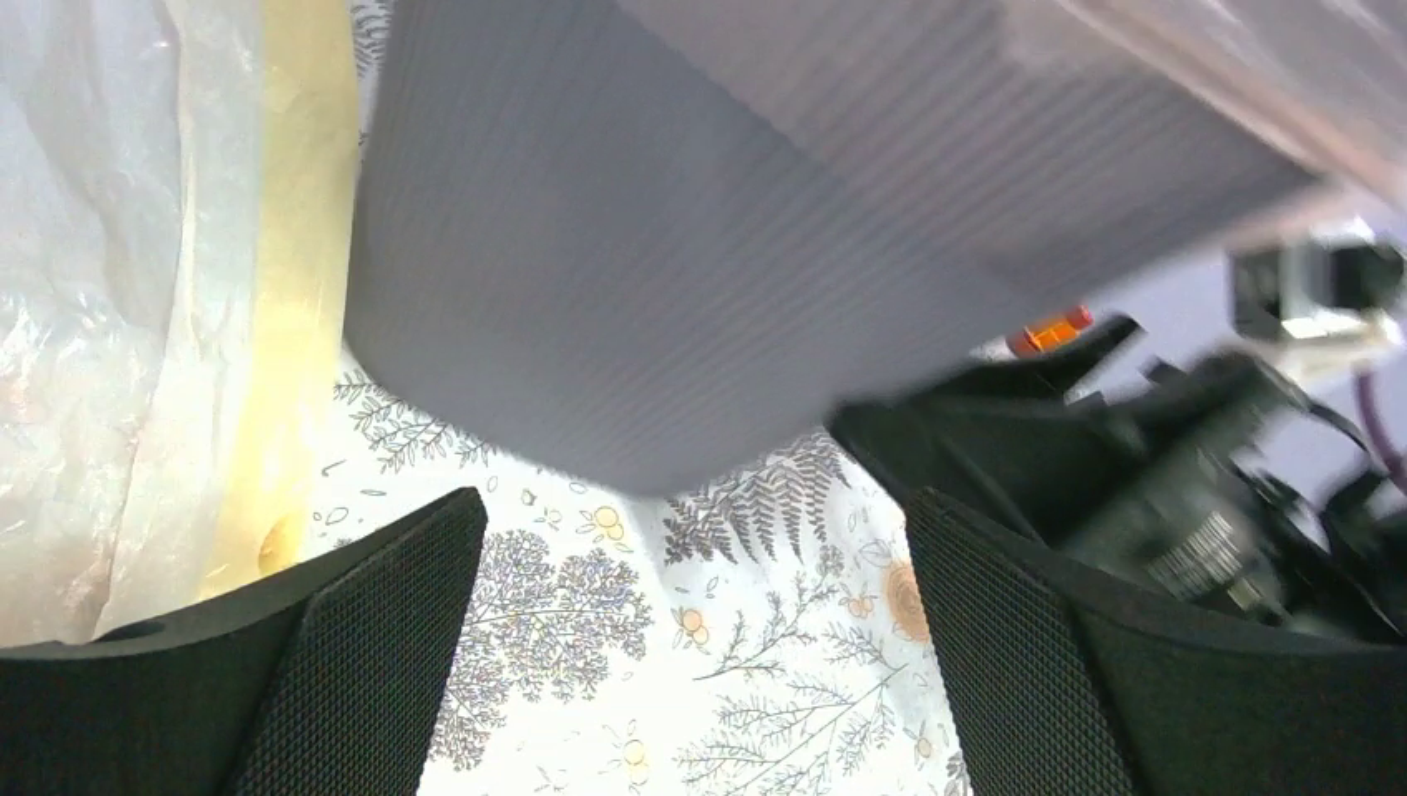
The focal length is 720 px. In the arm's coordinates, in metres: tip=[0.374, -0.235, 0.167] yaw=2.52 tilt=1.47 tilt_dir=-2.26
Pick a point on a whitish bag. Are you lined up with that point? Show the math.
Whitish bag: pixel (178, 100)
Going straight down, the gripper lands at: (459, 649)
Offset right in the picture ≈ -0.130 m
Offset up in the picture ≈ 0.115 m
Picture right, in the arm's axes = (cos(yaw), sin(yaw)) = (cos(2.52), sin(2.52)) = (-0.813, 0.582)
Picture up, in the arm's axes = (-sin(yaw), cos(yaw)) = (-0.582, -0.813)
Move = offset right × picture right + offset up × picture up = -0.130 × (-0.813, 0.582) + 0.115 × (-0.582, -0.813) = (0.039, -0.169) m
Target = tip + move = (0.374, -0.235) + (0.039, -0.169) = (0.413, -0.404) m
Length of the move = √(0.039² + (-0.169)²) = 0.173 m
Lined up (within 0.02 m)? 0.173 ≥ 0.02, so no
